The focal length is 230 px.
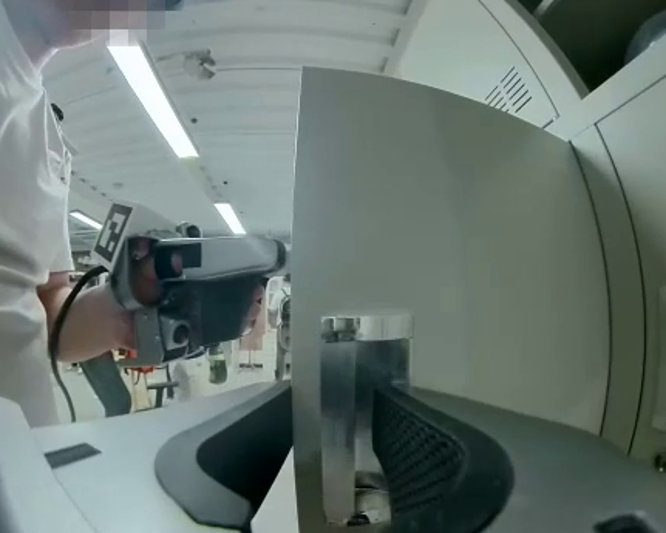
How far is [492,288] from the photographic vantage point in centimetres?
9.6

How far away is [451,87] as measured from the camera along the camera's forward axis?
0.312 meters

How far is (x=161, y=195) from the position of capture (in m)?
2.910

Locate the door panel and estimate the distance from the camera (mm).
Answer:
[465, 254], 97 mm

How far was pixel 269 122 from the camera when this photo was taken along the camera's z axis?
6.343 ft

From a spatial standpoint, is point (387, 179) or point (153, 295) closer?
point (387, 179)

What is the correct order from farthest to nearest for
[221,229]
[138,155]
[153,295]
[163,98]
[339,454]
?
1. [221,229]
2. [138,155]
3. [163,98]
4. [153,295]
5. [339,454]

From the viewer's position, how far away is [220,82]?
142.4 cm

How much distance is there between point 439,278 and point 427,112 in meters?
0.085

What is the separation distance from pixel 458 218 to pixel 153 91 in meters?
1.890

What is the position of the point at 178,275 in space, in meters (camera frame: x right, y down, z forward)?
(-0.122, 0.007, 0.164)

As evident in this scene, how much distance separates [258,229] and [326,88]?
4.899 meters

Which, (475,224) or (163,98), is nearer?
(475,224)

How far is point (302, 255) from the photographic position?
0.097 m

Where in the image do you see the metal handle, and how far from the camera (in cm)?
(349, 408), 9.2 cm

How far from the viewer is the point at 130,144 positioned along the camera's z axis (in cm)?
181.8

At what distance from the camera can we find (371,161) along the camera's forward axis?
0.330 feet

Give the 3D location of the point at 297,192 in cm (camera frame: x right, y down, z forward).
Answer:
(-1.6, -3.3, 9.9)

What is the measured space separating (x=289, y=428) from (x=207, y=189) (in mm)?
3431
